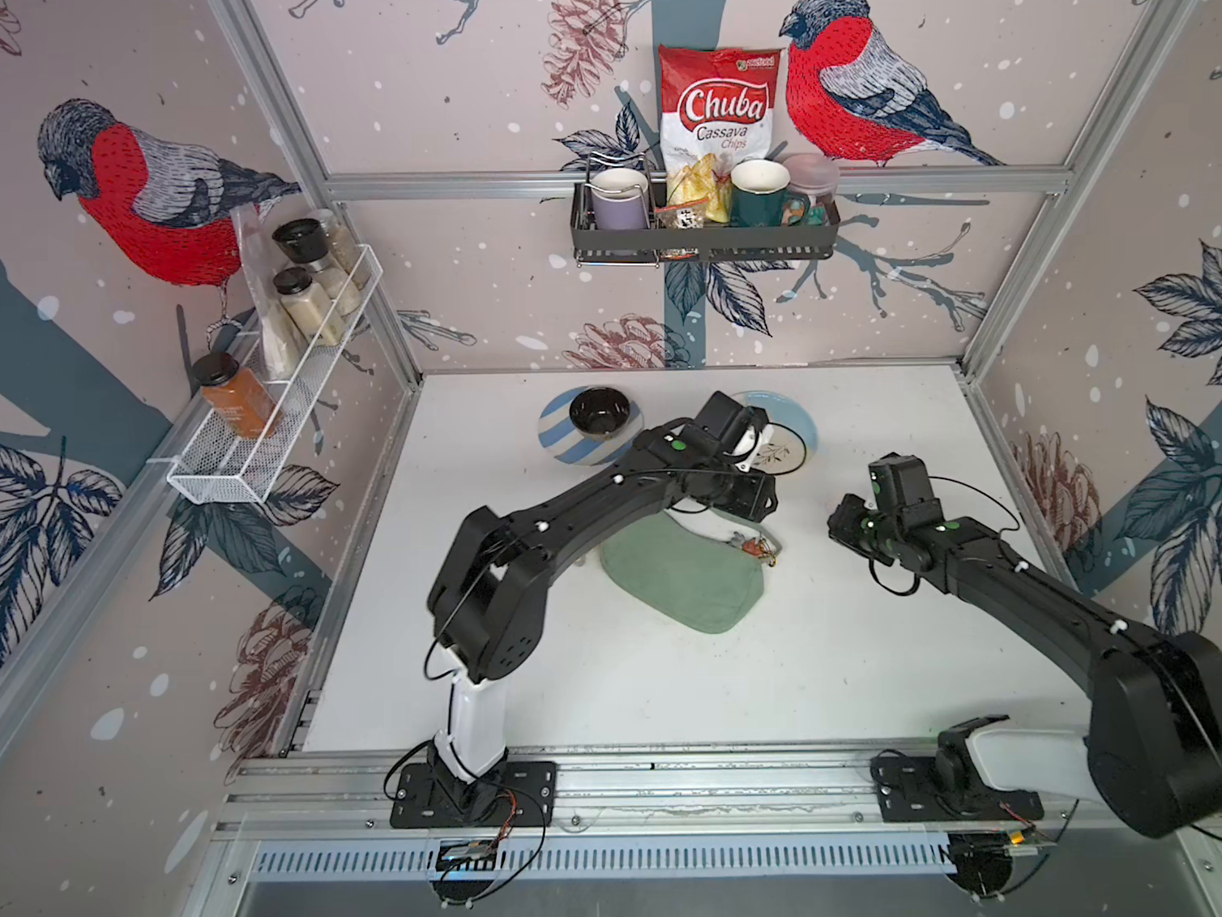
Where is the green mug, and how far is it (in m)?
(762, 192), 0.807 m
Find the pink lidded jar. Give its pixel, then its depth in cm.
(815, 177), 86.0 cm
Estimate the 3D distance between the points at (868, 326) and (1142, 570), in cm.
62.7
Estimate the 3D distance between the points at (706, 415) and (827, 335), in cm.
64.8
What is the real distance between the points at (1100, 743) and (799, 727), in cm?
42.9
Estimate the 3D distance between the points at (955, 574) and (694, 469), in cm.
28.7
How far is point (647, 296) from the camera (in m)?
1.169
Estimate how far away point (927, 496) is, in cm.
68.9
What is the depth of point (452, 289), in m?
1.114
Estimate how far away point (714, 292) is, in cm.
117.8
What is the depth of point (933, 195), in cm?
101.3
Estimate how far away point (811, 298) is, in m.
1.199
